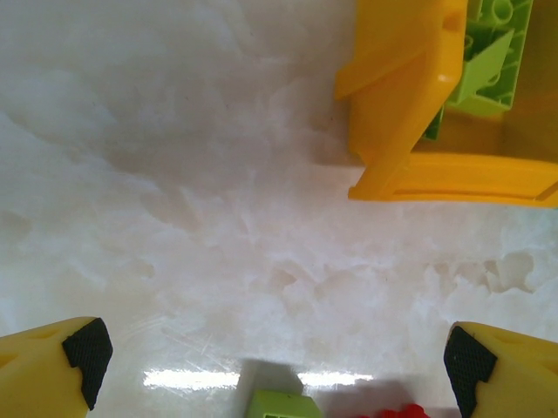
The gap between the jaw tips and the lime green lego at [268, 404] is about 89 mm.
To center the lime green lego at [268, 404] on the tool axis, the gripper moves 4 mm to the left and 81 mm down.
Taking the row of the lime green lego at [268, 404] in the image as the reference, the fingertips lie above it.
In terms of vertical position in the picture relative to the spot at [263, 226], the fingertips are further down.
